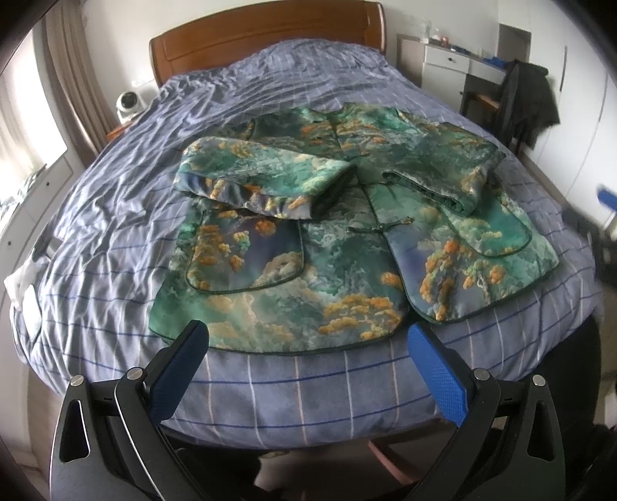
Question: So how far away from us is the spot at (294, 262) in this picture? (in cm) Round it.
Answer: ~25cm

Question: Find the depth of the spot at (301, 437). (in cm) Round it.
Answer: ~19cm

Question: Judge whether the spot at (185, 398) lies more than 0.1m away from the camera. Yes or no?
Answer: Yes

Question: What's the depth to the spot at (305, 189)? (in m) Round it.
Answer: ~0.29m

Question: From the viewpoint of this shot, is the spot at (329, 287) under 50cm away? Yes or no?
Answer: Yes

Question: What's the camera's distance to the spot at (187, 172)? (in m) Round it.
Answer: ~0.33m

